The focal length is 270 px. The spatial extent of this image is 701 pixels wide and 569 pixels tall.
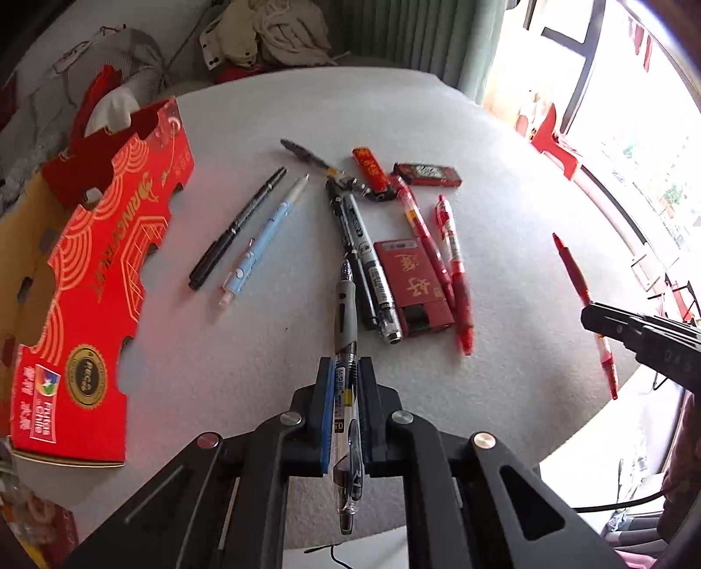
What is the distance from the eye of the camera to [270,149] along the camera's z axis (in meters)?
0.254

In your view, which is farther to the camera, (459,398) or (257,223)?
(257,223)

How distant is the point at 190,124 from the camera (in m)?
0.305

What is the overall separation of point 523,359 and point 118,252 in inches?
10.82

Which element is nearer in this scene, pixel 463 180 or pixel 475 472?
pixel 475 472

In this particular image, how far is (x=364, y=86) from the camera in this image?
1.268 ft

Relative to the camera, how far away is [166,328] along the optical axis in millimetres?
152

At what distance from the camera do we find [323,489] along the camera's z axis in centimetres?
11.4

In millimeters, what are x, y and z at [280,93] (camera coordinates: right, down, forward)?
(-111, -360, 360)

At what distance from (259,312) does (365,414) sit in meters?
0.103

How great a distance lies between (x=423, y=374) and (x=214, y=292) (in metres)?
0.143

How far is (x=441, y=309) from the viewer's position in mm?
161

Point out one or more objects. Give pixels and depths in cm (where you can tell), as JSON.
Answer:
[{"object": "grey-grip gel pen", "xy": [345, 314], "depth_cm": 13.5}, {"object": "black marker", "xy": [238, 227], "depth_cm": 19.2}, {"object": "light blue pen", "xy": [263, 239], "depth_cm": 18.4}, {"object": "red printed carton", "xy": [97, 280]}, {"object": "small red box", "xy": [414, 280], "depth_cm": 17.0}]

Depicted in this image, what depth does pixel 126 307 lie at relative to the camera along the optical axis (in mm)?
134

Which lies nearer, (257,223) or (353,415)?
(353,415)

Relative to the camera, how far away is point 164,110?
5.70 inches

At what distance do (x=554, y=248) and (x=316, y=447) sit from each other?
0.279 meters

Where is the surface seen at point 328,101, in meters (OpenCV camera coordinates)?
(-0.023, -0.304, 0.333)
